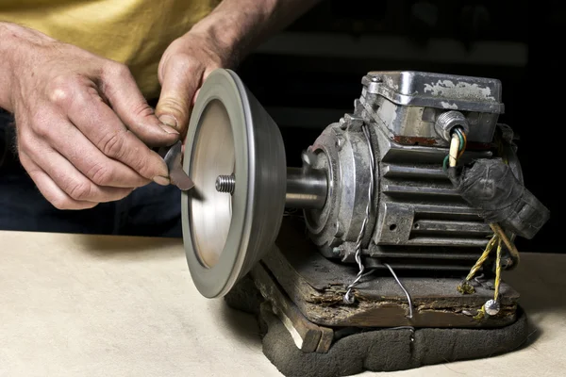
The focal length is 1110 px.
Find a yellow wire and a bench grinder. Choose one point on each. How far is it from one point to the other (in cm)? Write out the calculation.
Yellow wire: at (497, 270), depth ~ 90.3 cm
Bench grinder: at (363, 202), depth ~ 88.0 cm
Difference in the image plane ~ 12.4 cm
Depth difference = 90.3 - 88.0 = 2.3 cm
Total distance = sqrt(difference in the image plane**2 + depth difference**2) = sqrt(12.4**2 + 2.3**2) = 12.6 cm
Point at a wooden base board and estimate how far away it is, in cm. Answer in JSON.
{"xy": [371, 294], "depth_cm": 87.8}
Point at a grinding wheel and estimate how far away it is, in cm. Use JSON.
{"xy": [230, 184], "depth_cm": 83.6}
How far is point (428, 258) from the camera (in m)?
0.914
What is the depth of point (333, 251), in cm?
91.1
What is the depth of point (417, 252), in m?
0.905
